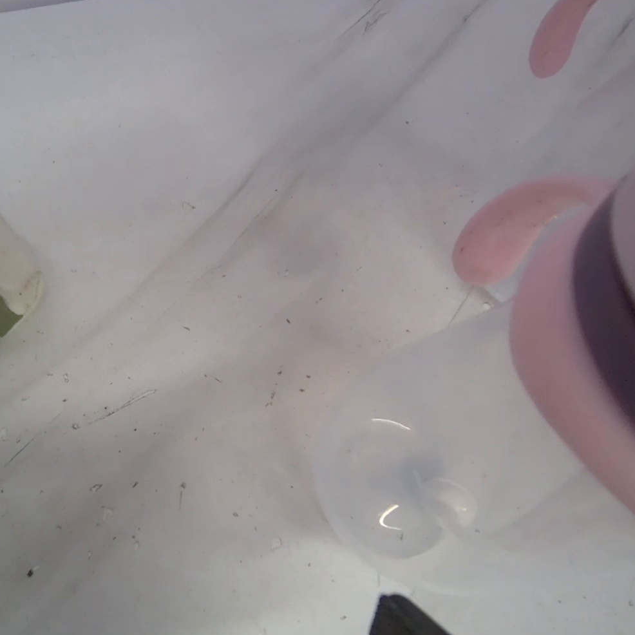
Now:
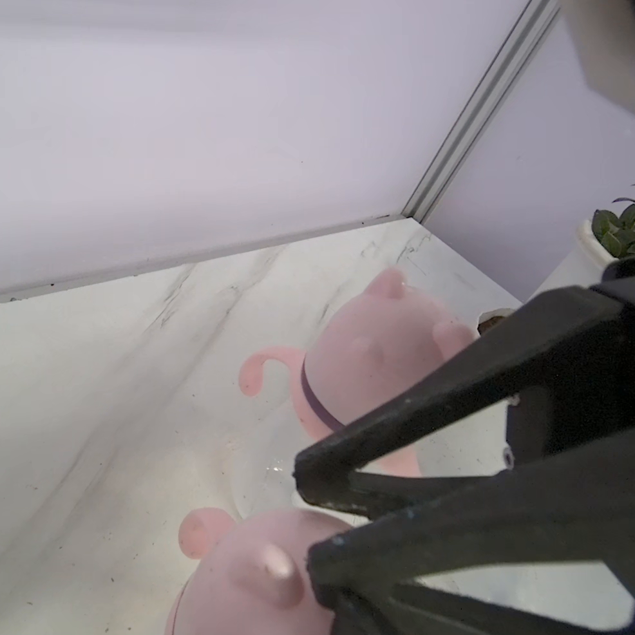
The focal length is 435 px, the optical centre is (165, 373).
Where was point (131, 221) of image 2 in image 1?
out of view
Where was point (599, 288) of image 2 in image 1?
moved
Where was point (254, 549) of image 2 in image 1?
moved
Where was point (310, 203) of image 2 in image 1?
out of view
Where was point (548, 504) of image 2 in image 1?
moved
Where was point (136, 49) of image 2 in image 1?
out of view
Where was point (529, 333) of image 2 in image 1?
moved
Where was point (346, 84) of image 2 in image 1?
out of view
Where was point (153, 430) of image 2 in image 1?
[348, 159]
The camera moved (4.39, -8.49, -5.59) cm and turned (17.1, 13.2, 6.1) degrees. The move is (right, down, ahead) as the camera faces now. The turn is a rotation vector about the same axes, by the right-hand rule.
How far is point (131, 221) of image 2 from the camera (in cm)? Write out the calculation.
Match in image 1: out of view, so can't triangulate
Depth ≈ 46.0 cm
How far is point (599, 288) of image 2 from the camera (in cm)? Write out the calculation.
Match in image 1: it moved, so can't triangulate
Depth ≈ 10.4 cm
